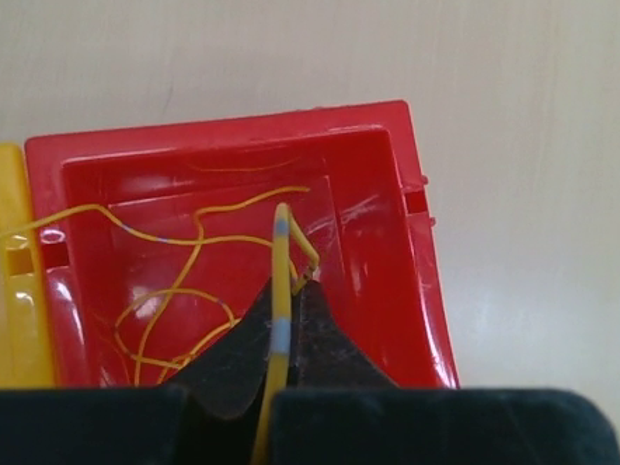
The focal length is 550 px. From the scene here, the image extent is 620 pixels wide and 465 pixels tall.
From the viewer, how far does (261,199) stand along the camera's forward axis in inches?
9.55

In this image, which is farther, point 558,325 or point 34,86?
point 558,325

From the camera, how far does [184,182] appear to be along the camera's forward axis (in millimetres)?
217

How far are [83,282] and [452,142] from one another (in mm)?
184

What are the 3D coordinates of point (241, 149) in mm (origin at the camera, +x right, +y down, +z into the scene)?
(-21, -26, 169)

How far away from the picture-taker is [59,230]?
0.155 m

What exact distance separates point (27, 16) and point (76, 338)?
15.5 centimetres

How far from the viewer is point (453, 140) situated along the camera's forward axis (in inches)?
10.61

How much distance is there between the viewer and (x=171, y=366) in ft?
0.747

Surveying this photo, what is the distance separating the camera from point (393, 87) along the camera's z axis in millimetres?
265

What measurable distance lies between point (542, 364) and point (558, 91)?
0.463ft

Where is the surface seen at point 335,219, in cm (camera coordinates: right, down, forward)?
(1.2, -0.6, 24.7)

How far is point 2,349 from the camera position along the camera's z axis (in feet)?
0.715

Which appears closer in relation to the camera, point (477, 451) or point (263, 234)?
point (477, 451)

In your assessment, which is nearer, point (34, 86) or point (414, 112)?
point (34, 86)

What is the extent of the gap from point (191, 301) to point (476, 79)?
17.6 cm

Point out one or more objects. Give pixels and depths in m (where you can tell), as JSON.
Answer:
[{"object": "yellow cable", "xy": [281, 255]}, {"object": "red bin", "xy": [421, 292], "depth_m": 0.178}]

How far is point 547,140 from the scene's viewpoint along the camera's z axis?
28.0 cm
